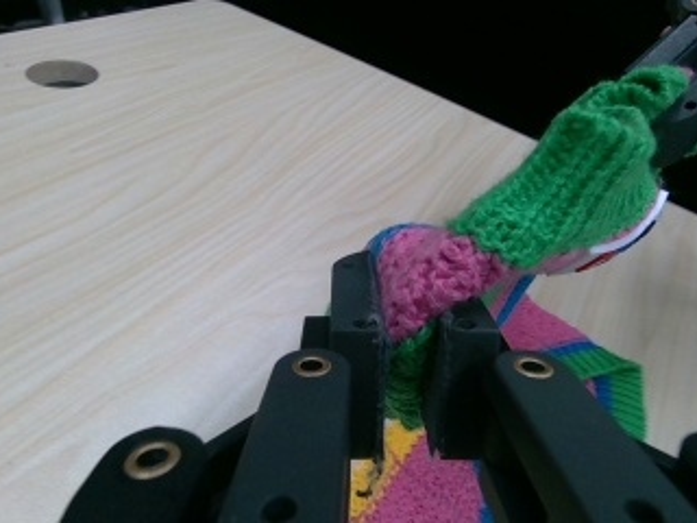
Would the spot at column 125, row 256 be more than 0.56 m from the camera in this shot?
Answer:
No
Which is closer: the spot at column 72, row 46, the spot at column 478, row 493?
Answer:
spot at column 478, row 493
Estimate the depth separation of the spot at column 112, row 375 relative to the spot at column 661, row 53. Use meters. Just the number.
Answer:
0.06
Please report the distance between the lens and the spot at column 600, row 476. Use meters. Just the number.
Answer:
0.05
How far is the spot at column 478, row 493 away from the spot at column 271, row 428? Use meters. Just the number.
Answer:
0.16
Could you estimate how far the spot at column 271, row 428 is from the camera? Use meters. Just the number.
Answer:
0.06
